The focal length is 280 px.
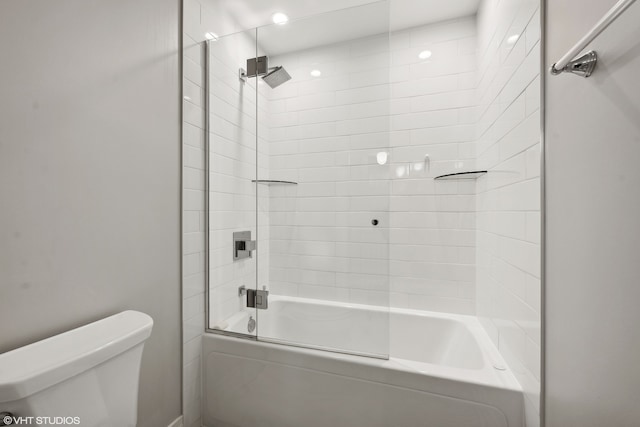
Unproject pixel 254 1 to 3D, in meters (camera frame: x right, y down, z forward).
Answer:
(-0.41, -1.33, 1.75)

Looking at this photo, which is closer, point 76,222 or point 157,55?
point 76,222

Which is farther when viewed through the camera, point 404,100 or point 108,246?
point 404,100

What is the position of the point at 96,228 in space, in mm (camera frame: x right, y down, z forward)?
(-832, 56, 1044)

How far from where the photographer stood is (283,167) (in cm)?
174

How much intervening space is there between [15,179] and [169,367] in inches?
41.4

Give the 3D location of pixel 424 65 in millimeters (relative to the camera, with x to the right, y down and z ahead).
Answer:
(761, -1078, 2043)

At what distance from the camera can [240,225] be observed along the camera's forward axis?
1729 mm

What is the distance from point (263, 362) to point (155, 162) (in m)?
1.13

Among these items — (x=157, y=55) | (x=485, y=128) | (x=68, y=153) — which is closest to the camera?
(x=68, y=153)

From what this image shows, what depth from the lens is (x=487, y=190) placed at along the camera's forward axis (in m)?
1.67

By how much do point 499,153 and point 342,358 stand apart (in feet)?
4.23

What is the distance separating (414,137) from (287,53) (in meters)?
1.06

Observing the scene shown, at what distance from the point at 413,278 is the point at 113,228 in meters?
1.84

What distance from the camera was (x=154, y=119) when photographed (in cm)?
130

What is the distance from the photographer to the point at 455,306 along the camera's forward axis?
6.55 ft

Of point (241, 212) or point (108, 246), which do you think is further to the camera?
point (241, 212)

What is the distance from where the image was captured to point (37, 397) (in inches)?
27.5

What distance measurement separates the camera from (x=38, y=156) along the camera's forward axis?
87 centimetres

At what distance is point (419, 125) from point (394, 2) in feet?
2.64

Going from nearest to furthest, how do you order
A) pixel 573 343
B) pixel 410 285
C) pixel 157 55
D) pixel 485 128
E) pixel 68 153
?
1. pixel 573 343
2. pixel 68 153
3. pixel 157 55
4. pixel 485 128
5. pixel 410 285

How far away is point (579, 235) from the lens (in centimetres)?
78

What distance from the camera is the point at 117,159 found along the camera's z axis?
1117 millimetres
